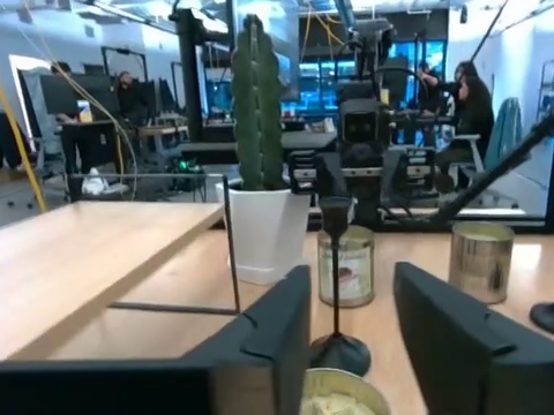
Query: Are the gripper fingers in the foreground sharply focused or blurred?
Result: The gripper fingers in the foreground are blurred.
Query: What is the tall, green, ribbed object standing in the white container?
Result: It is a cactus.
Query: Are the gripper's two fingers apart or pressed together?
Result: The gripper's two fingers are apart.
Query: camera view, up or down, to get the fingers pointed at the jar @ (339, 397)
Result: The gripper should go down.
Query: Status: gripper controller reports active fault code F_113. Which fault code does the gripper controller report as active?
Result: The gripper controller reports fault code F_113 as active.
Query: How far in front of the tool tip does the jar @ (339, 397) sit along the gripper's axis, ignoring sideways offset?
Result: 8.8 cm forward.
